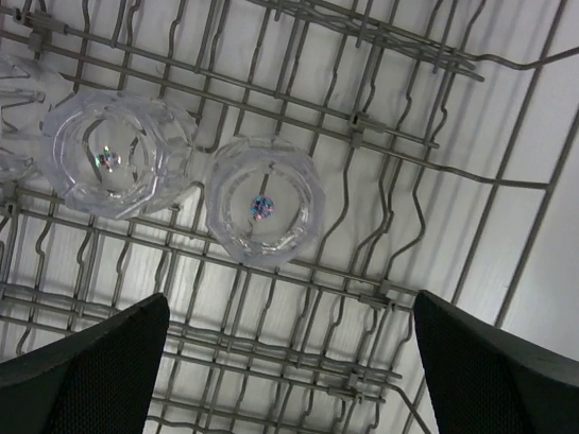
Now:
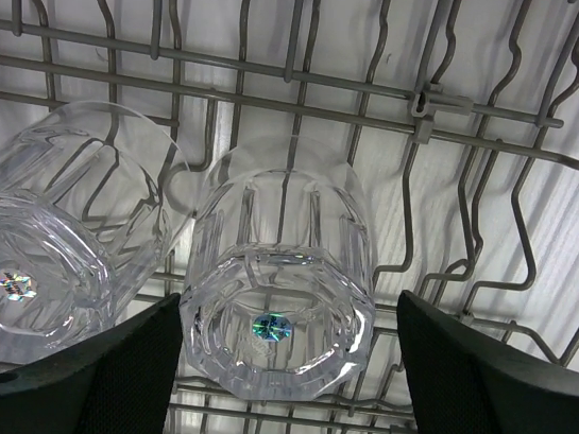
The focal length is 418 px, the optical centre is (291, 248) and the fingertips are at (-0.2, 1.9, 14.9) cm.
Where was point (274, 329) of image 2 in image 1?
[263, 209]
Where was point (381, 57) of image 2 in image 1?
[333, 93]
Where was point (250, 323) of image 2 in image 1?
[249, 200]
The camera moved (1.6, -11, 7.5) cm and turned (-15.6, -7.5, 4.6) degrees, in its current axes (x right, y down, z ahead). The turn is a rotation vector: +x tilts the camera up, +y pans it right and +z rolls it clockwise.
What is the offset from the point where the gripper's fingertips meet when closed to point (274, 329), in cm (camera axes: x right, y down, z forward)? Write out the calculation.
Same point in image 1: (263, 209)
Lens distortion: small
Corrected for the turn = (263, 209) rotated by (15.6, 7.5, -4.6) degrees = (310, 88)
Disparity in y = 88 − 329 = -241 px
Pixels from centre = 88 − 248 = -160 px
Depth = (focal length × move down − pixels from centre × move ahead) ÷ disparity = (418 × (-11) − (-160) × 7.5) ÷ (-241) = (-4598 − (-1200)) ÷ (-241) = -3398 ÷ (-241) = 14.1 cm
Right of the camera = (x − centre x) × depth ÷ focal length = (274 − 291) × 14.1 ÷ 418 = -0.6 cm
Down from the camera = (y − centre y) × depth ÷ focal length = (329 − 248) × 14.1 ÷ 418 = 2.7 cm
Offset = (right, down, depth) − fingertips = (-0.6, 2.7, 14.1) − (-0.2, 1.9, 14.9) = (-0.4, 0.8, -0.8) cm
Between the fingers? yes
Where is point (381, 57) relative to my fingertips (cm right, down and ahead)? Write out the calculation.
Same point in image 1: (333, 93)
Lens distortion: small
Corrected for the turn = (333, 93) rotated by (15.6, 7.5, -4.6) degrees = (381, -67)
Disparity in y = -67 − 57 = -124 px
Pixels from centre = -67 − 248 = -315 px
Depth = (focal length × move down − pixels from centre × move ahead) ÷ disparity = (418 × (-11) − (-315) × 7.5) ÷ (-124) = (-4598 − (-2362.5)) ÷ (-124) = -2235.5 ÷ (-124) = 18.0 cm
Right of the camera = (x − centre x) × depth ÷ focal length = (381 − 291) × 18.0 ÷ 418 = 3.9 cm
Down from the camera = (y − centre y) × depth ÷ focal length = (57 − 248) × 18.0 ÷ 418 = -8.2 cm
Offset = (right, down, depth) − fingertips = (3.9, -8.2, 18.0) − (-0.2, 1.9, 14.9) = (4.1, -10.1, 3.1) cm
Between the fingers? no
